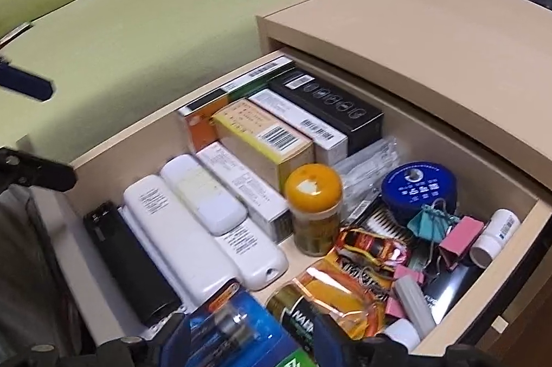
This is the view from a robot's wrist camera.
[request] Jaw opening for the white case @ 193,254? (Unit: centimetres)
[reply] I'd estimate 4.4 cm.
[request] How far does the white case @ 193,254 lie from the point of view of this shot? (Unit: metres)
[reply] I'd estimate 0.336 m.
